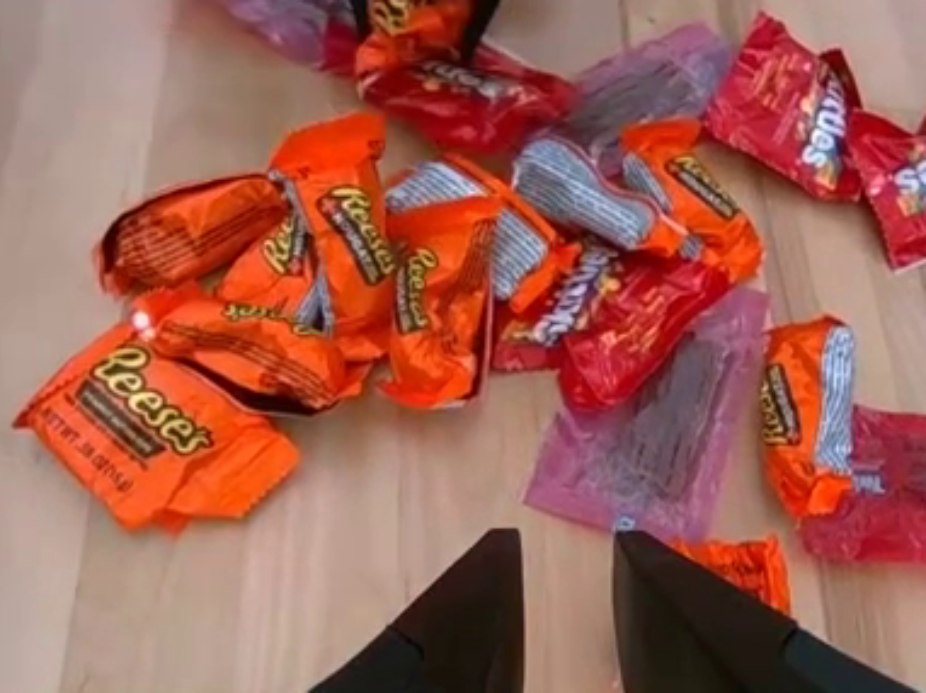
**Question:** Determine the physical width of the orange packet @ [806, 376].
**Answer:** 0.029 m

